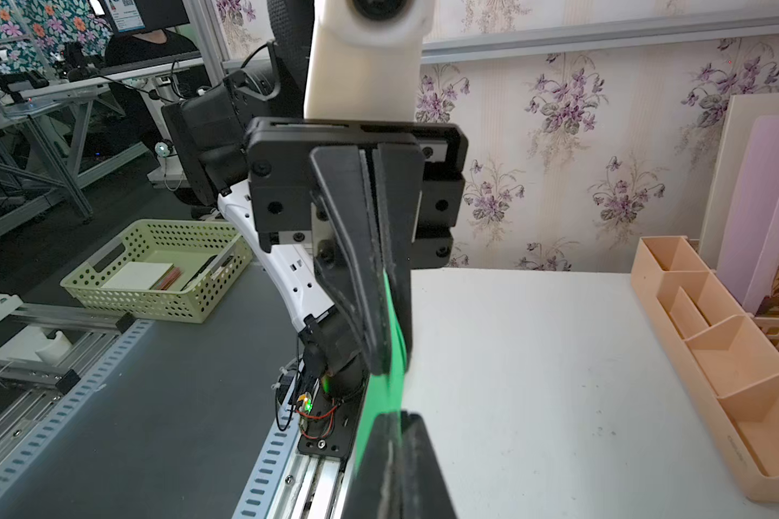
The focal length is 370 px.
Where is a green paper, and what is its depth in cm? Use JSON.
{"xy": [385, 384], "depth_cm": 11.0}
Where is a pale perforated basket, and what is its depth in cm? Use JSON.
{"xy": [205, 247], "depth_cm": 83.5}
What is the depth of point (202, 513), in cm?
43.2
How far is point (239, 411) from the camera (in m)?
0.533
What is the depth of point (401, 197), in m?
0.136
